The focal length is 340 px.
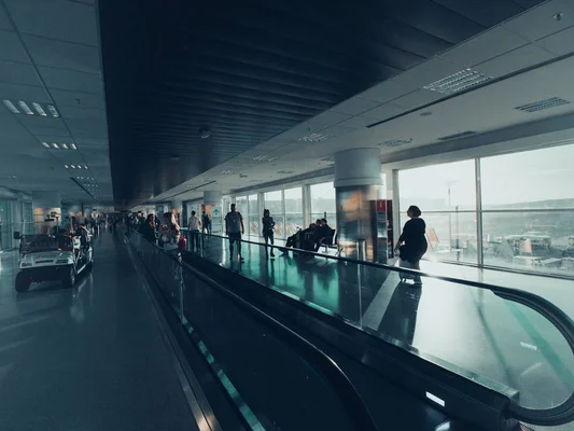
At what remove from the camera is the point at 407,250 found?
263 inches

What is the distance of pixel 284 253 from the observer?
7.54m

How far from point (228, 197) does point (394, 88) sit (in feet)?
91.8

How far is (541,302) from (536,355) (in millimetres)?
2076

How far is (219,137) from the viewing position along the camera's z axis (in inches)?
282

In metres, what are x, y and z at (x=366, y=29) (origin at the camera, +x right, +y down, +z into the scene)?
(0.73, -1.71, 3.13)

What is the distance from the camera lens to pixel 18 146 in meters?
8.07

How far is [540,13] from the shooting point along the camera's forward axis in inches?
138

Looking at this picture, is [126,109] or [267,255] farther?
[267,255]

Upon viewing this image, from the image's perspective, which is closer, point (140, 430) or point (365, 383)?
point (140, 430)

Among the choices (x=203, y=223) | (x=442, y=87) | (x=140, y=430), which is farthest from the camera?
(x=203, y=223)

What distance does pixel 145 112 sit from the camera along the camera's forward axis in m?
5.17

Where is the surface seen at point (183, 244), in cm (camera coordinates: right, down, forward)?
(-348, 96, 1127)

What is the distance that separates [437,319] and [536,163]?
7.86m

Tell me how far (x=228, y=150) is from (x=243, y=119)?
2.76m

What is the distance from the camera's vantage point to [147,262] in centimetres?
1102

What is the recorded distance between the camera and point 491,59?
4644mm

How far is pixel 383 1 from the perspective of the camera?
272 centimetres

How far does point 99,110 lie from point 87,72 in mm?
1559

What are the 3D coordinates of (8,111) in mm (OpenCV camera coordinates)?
(-4646, -1729, 5508)

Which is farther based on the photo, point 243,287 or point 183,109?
point 243,287

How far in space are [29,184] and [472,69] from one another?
1988 centimetres

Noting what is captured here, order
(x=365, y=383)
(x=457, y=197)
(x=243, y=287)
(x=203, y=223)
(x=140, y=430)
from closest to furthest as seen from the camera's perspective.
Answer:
(x=140, y=430), (x=365, y=383), (x=243, y=287), (x=457, y=197), (x=203, y=223)
